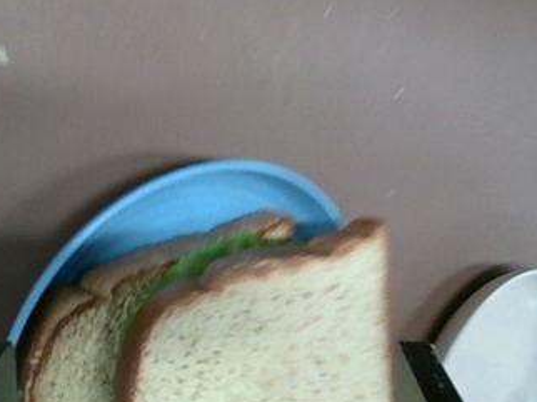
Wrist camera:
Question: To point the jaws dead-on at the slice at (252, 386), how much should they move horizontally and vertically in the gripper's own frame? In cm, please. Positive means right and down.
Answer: +1.2, +5.8

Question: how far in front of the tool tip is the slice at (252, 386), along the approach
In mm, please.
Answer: 93

